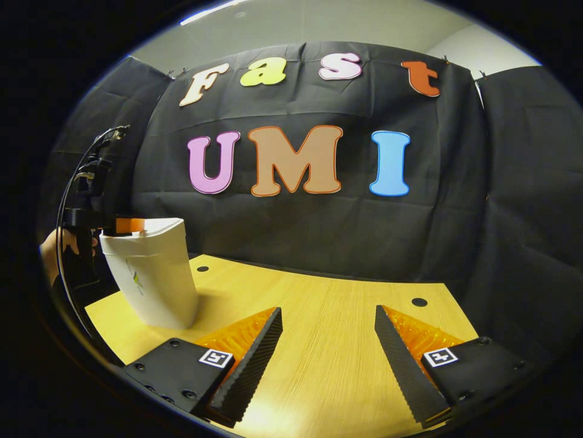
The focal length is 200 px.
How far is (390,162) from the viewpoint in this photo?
0.658m

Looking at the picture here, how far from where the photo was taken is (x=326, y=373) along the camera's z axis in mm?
272

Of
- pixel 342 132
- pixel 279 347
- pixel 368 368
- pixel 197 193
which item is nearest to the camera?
pixel 368 368

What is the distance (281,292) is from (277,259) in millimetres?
236

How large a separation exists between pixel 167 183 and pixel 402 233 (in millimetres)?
1084

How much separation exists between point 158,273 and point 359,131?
81.1 centimetres

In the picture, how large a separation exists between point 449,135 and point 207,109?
1.068 metres

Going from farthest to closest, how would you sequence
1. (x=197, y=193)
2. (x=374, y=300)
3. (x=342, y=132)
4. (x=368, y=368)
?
(x=197, y=193) → (x=342, y=132) → (x=374, y=300) → (x=368, y=368)

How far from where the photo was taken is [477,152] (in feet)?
1.801

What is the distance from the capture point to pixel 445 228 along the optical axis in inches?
24.74

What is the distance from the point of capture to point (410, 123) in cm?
62.2

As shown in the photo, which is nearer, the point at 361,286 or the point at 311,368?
the point at 311,368

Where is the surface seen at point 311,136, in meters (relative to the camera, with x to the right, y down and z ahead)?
(0.066, -0.357, 0.702)

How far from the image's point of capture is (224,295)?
1.925 feet

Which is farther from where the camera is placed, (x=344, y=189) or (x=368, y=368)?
(x=344, y=189)

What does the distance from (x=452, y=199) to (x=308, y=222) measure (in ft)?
1.980

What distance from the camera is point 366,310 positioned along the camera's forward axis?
49.4 cm

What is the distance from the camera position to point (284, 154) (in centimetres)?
73.4

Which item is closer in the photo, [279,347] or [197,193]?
[279,347]

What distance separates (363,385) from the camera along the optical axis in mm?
225

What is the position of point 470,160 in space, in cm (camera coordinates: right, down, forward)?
(74.2, -32.2, 56.5)

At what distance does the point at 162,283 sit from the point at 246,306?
277 mm

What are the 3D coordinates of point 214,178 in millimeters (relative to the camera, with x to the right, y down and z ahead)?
(-346, -207, 828)
